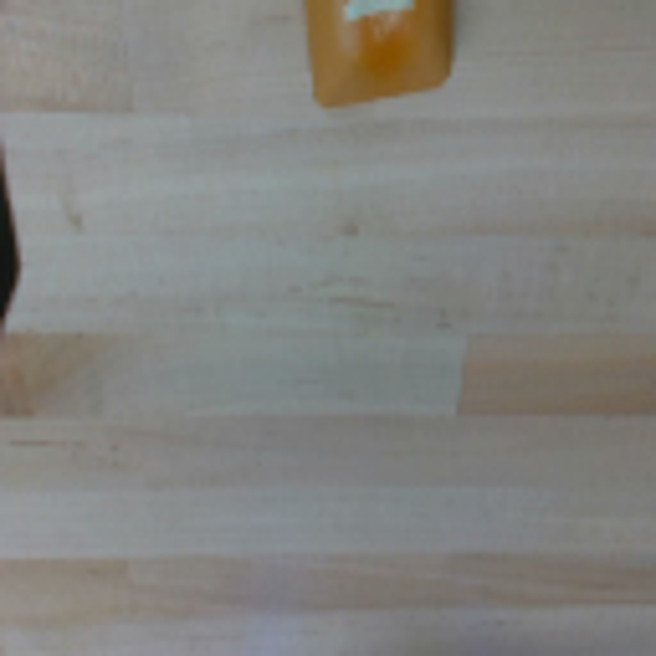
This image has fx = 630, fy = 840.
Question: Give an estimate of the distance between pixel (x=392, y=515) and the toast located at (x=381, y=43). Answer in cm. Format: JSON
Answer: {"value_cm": 19.4}

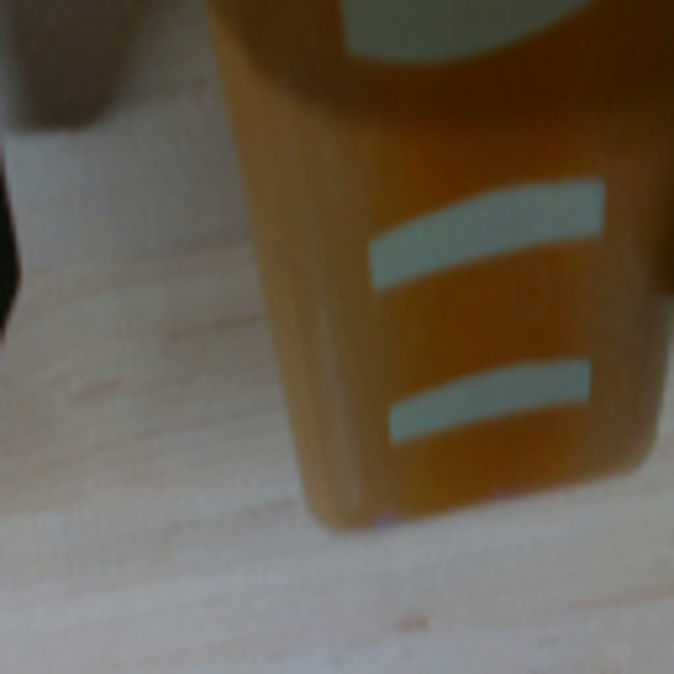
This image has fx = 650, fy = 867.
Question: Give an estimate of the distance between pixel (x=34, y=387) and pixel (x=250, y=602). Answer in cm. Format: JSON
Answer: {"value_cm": 5.1}

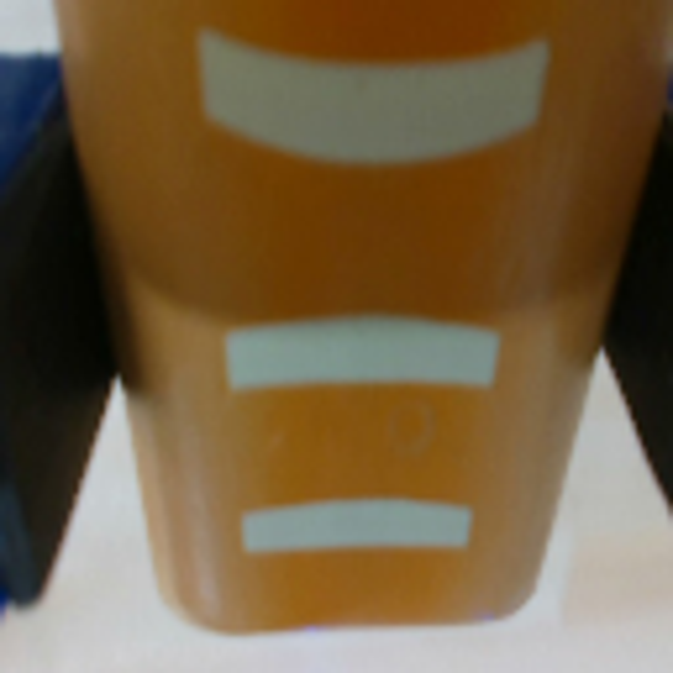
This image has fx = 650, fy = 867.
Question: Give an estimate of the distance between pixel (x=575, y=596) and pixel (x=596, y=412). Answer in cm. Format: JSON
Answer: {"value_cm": 6.3}

